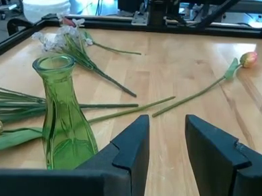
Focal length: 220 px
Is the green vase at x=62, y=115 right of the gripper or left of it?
left
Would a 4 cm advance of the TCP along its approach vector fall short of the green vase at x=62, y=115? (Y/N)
Y
